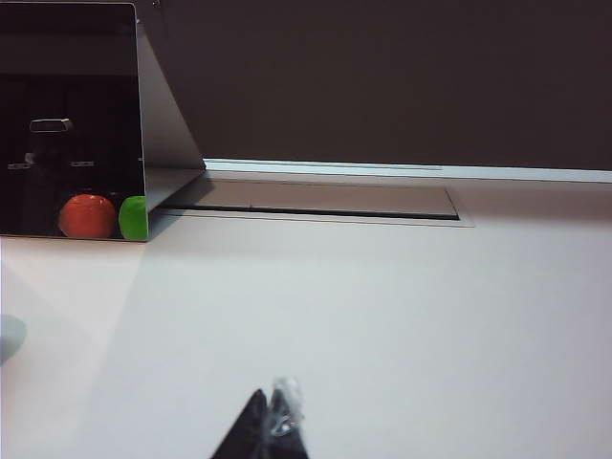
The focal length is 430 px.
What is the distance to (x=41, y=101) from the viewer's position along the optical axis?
436mm

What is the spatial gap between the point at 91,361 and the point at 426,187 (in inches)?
18.00

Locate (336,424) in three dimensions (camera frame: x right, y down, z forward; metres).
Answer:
(0.015, 0.121, 0.269)

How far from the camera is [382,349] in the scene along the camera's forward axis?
1.071 feet

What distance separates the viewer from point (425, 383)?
0.977 ft

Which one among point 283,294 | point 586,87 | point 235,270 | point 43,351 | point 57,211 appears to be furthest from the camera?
point 586,87

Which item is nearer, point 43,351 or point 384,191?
point 43,351

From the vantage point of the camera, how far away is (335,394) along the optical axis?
289 millimetres

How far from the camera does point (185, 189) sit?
0.584 meters

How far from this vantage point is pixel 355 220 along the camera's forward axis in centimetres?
51.3

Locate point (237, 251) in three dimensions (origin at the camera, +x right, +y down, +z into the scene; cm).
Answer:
(-7.6, 2.4, 44.9)

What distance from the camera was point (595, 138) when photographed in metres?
0.585

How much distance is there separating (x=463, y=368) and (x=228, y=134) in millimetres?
444

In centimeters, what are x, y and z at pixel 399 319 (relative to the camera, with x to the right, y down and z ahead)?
(7.2, 7.5, 35.7)

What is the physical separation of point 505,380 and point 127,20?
0.445 meters

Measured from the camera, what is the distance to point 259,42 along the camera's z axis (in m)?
0.552

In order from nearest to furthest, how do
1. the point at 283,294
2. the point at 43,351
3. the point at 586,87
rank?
the point at 43,351 < the point at 283,294 < the point at 586,87

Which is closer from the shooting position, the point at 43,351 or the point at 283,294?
the point at 43,351

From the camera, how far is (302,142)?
61.5 centimetres

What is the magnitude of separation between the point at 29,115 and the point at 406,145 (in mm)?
450

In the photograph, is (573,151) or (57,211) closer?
(57,211)

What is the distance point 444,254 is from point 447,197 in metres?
0.152

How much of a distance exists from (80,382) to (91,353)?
2.8 cm
